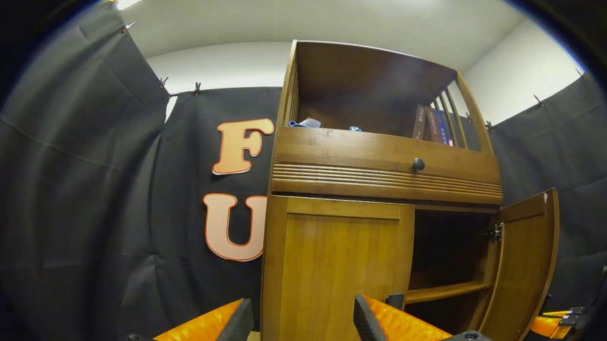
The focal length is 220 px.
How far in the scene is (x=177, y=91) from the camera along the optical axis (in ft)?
3.59

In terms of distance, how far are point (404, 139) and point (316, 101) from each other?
21.15 inches

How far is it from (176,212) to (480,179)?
1054 mm

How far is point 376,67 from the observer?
65.8cm

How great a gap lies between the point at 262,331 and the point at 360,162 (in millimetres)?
407

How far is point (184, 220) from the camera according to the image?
81.0 centimetres

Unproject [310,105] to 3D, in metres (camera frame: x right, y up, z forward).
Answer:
(0.029, 0.304, 0.853)

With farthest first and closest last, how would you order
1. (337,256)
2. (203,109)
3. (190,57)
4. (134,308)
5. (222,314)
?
(190,57), (203,109), (134,308), (337,256), (222,314)

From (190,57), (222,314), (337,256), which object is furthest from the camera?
(190,57)

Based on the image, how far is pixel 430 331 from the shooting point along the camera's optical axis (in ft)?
0.22

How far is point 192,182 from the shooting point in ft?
2.81

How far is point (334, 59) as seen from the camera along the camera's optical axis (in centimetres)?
65.6

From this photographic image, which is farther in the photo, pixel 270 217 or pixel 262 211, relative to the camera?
pixel 262 211

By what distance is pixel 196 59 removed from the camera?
1.89 meters

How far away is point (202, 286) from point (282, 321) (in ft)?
2.14

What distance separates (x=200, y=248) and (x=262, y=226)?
301mm

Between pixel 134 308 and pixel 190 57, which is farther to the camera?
pixel 190 57

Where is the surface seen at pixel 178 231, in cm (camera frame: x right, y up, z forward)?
(-53.8, -27.9, 78.0)

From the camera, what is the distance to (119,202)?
593mm

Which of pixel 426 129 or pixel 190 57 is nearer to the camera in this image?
pixel 426 129

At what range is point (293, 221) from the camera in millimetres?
350

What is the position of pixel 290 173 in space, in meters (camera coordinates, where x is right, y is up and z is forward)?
(-0.023, -0.006, 0.380)

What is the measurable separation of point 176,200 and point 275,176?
2.209ft
